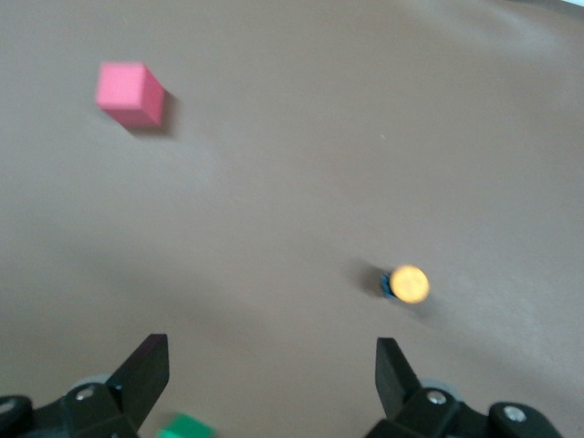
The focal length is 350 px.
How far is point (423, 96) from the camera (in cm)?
48.3
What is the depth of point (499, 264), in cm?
44.4
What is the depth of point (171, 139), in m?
0.50
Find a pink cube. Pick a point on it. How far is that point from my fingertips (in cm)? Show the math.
Where the fingertips would meet: pixel (272, 356), depth ≈ 16.4 cm
Pink cube: pixel (130, 95), depth ≈ 45.1 cm
Forward = object depth - fingertip depth = 45.1 - 16.4 = 28.7 cm
Right of the fingertips ≈ -20.0 cm
Down from the fingertips ≈ -22.6 cm
Total distance = sqrt(forward^2 + right^2 + down^2) = sqrt(28.7^2 + (-20.0)^2 + (-22.6)^2) = 41.6 cm
